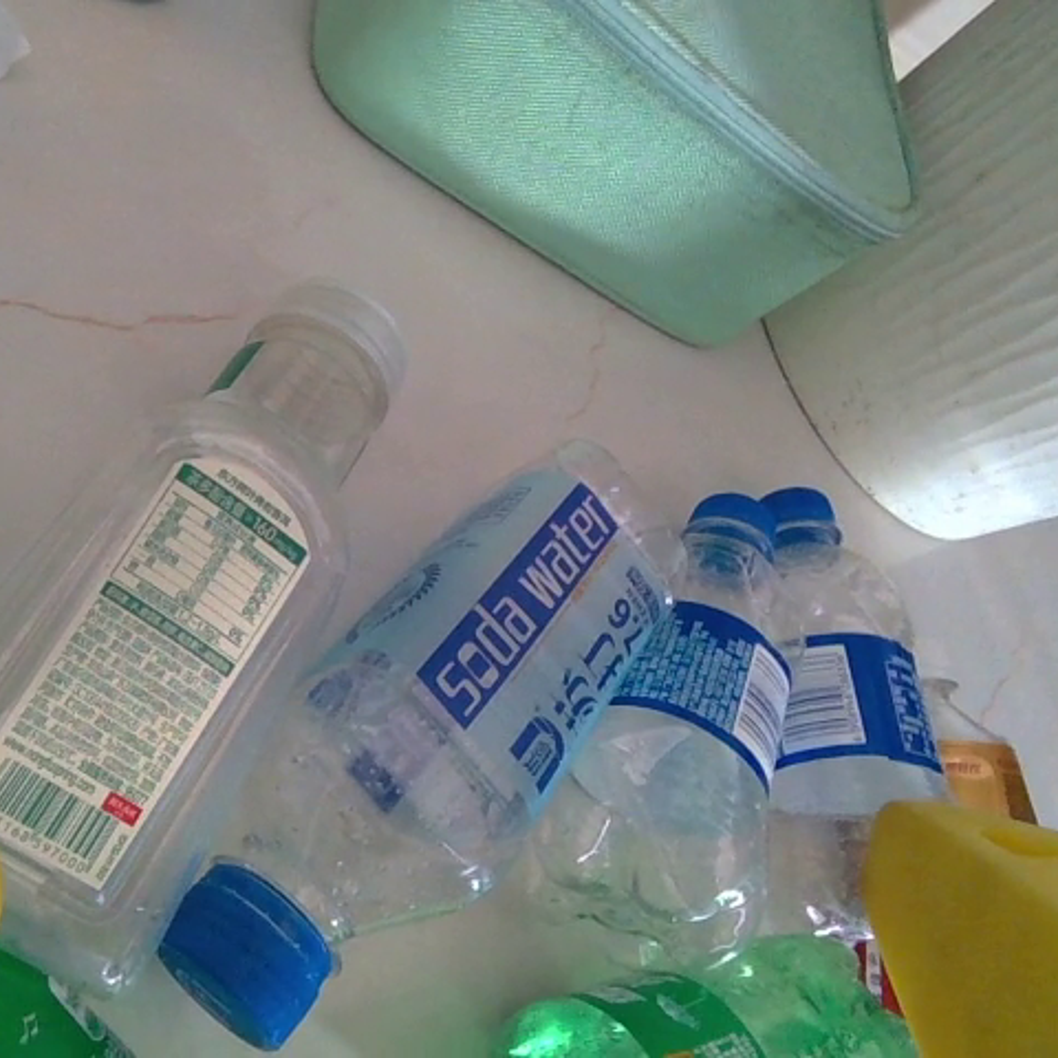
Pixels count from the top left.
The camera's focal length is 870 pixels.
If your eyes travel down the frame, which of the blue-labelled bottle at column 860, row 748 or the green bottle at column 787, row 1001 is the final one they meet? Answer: the green bottle
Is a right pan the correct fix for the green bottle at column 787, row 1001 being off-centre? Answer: yes
